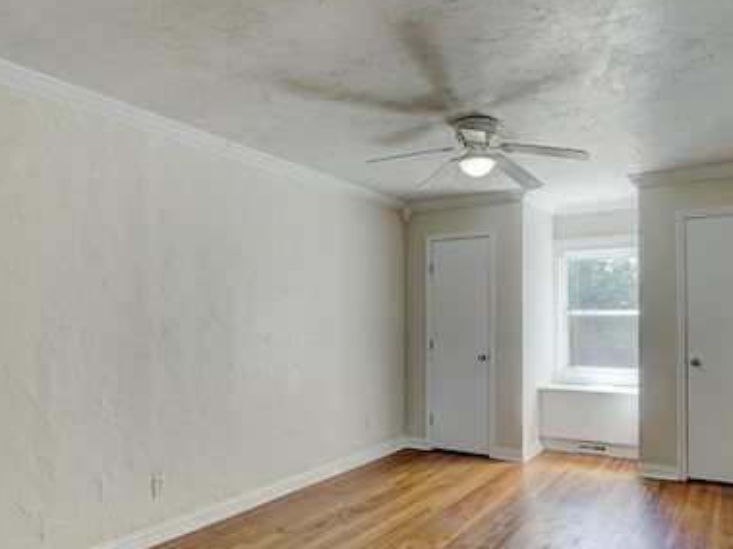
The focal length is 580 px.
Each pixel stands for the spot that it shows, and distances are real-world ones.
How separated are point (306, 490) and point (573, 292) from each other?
3169mm

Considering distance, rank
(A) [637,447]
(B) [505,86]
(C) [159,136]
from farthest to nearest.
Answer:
(A) [637,447] > (C) [159,136] > (B) [505,86]

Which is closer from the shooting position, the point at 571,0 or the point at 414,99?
the point at 571,0

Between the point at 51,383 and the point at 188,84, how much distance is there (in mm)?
1613

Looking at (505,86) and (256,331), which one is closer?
(505,86)

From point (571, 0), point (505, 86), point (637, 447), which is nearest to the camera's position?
point (571, 0)

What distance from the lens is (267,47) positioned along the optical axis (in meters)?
2.65

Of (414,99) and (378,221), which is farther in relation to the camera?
(378,221)

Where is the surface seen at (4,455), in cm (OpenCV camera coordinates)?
(-163, 84, 283)

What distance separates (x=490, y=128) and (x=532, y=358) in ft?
8.52

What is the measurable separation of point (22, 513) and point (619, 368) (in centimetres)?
466

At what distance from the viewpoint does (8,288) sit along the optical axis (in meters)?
2.93

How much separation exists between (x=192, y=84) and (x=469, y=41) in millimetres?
1405

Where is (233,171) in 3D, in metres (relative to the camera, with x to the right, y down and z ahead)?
(-0.86, -0.67, 4.10)

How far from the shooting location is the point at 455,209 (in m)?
5.49

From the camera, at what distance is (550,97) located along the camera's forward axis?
3.00 metres

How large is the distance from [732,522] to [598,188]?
2805 mm

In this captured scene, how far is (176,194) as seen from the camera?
3729 mm

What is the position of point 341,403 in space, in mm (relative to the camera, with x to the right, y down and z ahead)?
(-192, 1097, 4909)

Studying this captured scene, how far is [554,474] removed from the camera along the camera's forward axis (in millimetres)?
4445

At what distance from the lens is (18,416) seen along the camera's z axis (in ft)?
9.49

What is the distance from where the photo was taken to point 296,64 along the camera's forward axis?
2.80 metres

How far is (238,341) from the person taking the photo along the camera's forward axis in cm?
405
